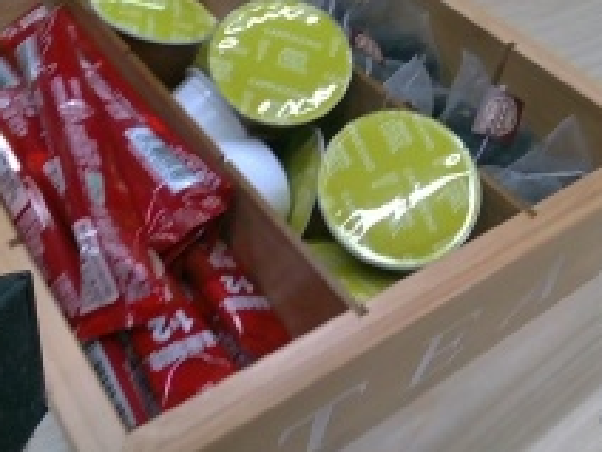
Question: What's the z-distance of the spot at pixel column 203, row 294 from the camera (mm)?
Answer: 202 mm.

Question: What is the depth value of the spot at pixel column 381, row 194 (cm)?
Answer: 20.1 cm.

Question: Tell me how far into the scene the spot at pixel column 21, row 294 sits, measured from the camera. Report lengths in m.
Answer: 0.082 m.

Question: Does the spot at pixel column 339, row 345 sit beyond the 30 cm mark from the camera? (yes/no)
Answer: No.

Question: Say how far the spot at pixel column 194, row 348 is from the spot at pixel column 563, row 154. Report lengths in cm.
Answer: 16.4 cm.

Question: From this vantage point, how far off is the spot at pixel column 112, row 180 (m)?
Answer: 0.189 m.

